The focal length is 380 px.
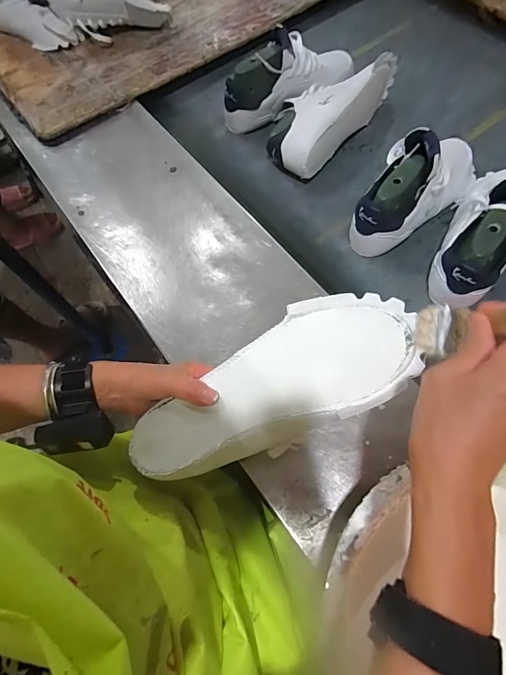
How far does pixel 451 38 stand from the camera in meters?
0.806

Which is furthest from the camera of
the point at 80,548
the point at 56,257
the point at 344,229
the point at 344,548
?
the point at 56,257

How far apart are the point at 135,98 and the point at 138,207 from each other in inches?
10.51

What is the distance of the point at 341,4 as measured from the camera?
0.866 m

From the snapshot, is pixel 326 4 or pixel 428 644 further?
pixel 326 4

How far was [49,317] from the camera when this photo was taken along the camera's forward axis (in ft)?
4.538

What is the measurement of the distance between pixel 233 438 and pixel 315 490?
0.149 metres

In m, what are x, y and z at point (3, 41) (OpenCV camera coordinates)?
(-0.539, -0.640, 0.813)

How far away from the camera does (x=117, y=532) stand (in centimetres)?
27.3

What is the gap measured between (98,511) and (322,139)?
0.631 m

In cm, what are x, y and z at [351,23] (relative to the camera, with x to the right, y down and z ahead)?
(22.6, -72.3, 86.5)

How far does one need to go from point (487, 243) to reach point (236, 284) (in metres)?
0.343

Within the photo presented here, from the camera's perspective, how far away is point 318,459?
453 mm

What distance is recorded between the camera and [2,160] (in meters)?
1.612

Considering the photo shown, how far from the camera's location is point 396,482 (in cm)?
35.6

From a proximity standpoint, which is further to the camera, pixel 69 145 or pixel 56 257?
pixel 56 257

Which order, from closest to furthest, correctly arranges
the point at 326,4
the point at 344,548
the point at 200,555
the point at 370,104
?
the point at 344,548 < the point at 200,555 < the point at 370,104 < the point at 326,4

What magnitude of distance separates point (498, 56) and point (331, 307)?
821 mm

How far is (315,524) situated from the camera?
42.2 cm

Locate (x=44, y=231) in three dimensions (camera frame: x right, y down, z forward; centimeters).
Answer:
(-83.5, -42.6, 150.4)

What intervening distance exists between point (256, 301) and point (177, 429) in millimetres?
241

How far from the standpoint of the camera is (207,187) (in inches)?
25.41

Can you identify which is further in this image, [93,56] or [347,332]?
[93,56]
